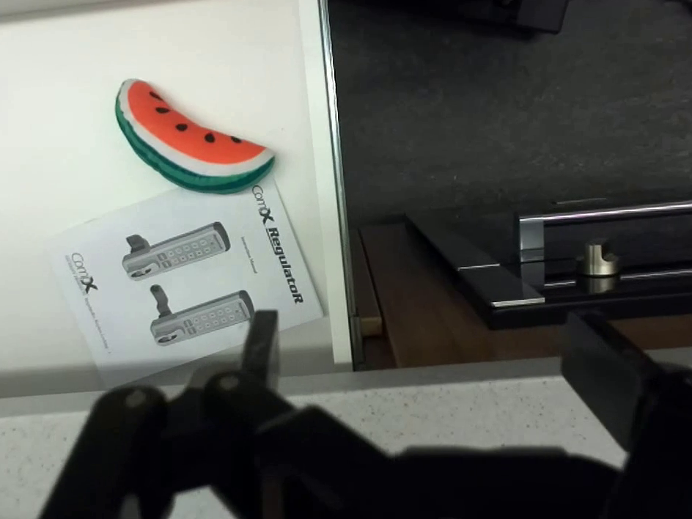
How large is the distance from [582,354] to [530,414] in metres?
0.193

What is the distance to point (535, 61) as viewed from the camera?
112.3 centimetres

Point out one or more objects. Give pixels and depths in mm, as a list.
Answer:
- watermelon plush toy (195,141): 419 mm
- open drawer (5,141): 443 mm
- printed sheet (188,281): 471 mm

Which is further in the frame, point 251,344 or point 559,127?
point 559,127

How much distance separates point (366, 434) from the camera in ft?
1.087

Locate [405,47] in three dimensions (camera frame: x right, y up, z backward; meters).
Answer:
(0.122, 0.437, -1.117)

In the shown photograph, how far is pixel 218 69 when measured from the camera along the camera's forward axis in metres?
0.434

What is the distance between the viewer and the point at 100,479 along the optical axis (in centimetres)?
8.5

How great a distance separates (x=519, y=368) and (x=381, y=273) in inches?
15.37

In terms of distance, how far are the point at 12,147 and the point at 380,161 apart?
0.810 meters

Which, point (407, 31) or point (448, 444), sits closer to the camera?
point (448, 444)

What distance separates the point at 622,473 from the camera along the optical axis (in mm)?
83

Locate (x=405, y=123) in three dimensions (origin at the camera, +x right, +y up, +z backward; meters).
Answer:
(0.124, 0.288, -1.149)

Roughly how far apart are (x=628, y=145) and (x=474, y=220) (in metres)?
0.525

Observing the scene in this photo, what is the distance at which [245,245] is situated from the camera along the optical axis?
465 mm

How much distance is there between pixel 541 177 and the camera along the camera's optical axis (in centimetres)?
116.9

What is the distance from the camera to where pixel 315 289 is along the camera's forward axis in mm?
473

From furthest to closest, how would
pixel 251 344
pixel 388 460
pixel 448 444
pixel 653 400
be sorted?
pixel 448 444
pixel 251 344
pixel 653 400
pixel 388 460
